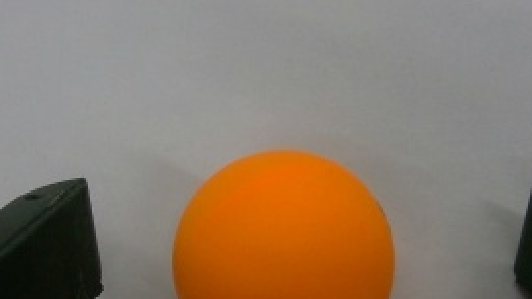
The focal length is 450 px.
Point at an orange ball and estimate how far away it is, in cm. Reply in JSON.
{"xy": [283, 242], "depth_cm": 7.2}
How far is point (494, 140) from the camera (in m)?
0.106
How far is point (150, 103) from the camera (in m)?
0.121
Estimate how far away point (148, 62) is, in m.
0.125
